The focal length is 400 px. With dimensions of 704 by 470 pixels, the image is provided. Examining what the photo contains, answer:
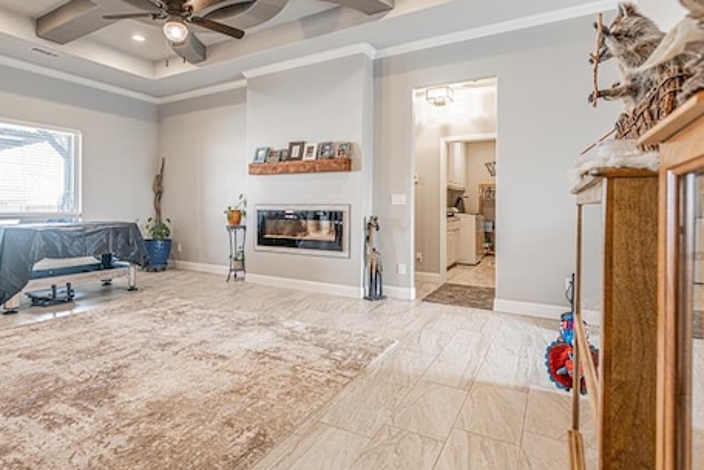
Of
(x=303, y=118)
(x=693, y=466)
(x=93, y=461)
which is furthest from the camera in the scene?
(x=303, y=118)

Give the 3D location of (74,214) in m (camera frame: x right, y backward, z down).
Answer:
(-4.16, -5.55, -0.32)

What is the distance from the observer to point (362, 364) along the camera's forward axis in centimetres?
285

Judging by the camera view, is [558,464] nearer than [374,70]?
Yes

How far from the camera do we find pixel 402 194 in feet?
16.0

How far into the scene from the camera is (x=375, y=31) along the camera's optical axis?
4287 millimetres

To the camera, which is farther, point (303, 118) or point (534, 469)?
point (303, 118)

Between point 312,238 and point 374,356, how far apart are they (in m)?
2.37

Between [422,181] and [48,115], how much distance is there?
219 inches

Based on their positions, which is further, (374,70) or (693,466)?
(374,70)

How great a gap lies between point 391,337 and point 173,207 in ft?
16.1

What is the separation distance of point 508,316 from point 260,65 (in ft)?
14.1

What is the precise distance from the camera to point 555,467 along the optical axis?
1.87 metres

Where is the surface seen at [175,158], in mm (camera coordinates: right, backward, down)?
(-3100, -6584, -1346)

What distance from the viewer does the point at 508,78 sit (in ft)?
13.9

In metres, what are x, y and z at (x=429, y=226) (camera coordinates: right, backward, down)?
(1.13, -6.13, -0.16)

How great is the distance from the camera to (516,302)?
4342 mm

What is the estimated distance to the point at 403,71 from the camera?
187 inches

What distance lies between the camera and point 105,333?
323cm

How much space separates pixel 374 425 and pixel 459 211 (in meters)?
6.83

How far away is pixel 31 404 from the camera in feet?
6.81

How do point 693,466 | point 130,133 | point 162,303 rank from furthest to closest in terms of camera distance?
point 130,133 → point 162,303 → point 693,466

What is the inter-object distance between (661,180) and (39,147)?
6.66 m
